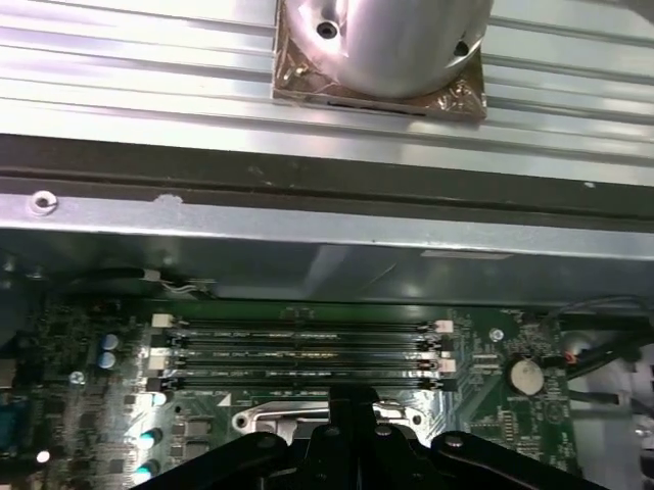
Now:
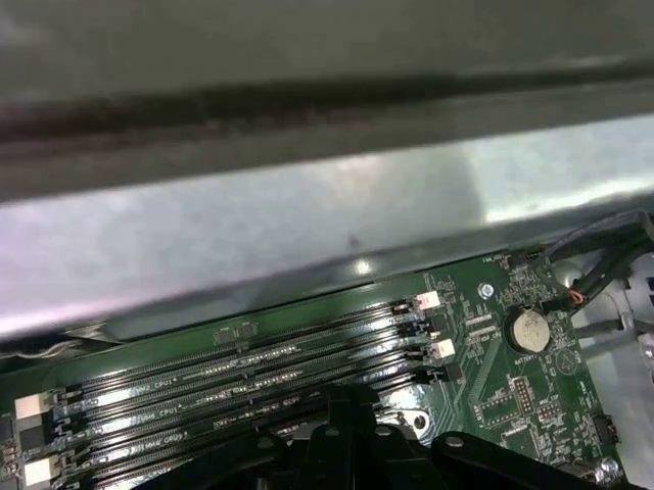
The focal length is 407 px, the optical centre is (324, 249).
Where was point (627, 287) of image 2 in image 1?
[634, 370]
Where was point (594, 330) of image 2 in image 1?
[591, 397]
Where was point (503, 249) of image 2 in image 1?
[520, 306]
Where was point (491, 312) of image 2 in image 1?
[497, 353]
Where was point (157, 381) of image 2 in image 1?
[236, 331]
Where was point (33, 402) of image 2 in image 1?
[163, 319]
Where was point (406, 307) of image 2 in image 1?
[426, 328]
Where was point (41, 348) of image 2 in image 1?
[175, 287]
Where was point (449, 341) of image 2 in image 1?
[453, 361]
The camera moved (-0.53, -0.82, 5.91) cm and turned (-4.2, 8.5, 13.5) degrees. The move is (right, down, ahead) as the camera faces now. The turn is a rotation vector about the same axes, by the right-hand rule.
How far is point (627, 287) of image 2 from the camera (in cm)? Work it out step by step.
Same point in image 1: (634, 370)
Lens distortion: small
Corrected for the turn = (634, 370) rotated by (4.2, -8.5, -13.5) degrees = (559, 268)
Disparity in x = 559 − 627 = -68 px
Pixels from centre = 559 − 324 = 235 px
Depth = (focal length × move right − pixels from centre × move ahead) / disparity = (407 × (-0.53) − 235 × 5.91) / (-68) = (-215.71 − 1388.85) / (-68) = -1604.56 / (-68) = 23.6 cm
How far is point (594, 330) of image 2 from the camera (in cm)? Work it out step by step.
Same point in image 1: (591, 397)
Lens distortion: small
Corrected for the turn = (591, 397) rotated by (4.2, -8.5, -13.5) degrees = (529, 301)
Disparity in x = 529 − 594 = -65 px
Pixels from centre = 529 − 324 = 205 px
Depth = (focal length × move right − pixels from centre × move ahead) / disparity = (407 × (-0.53) − 205 × 5.91) / (-65) = (-215.71 − 1211.55) / (-65) = -1427.26 / (-65) = 22.0 cm
